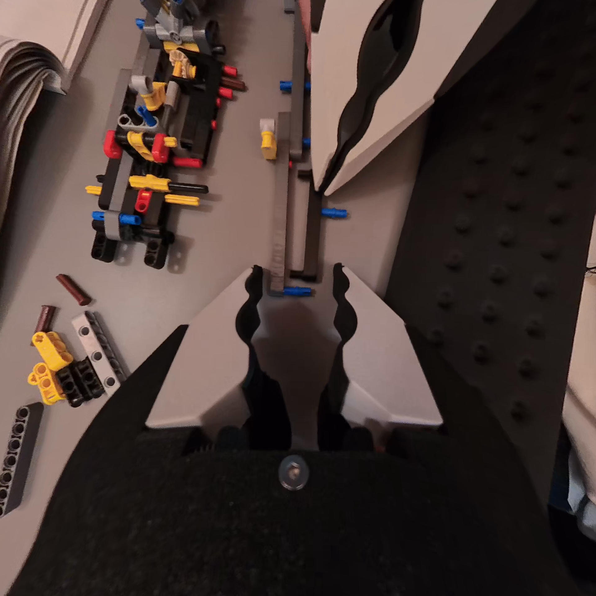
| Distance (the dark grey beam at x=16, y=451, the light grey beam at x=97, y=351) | 63 millimeters. |
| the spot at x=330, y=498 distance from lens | 46 millimeters. |
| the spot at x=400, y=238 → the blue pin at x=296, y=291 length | 70 millimeters. |
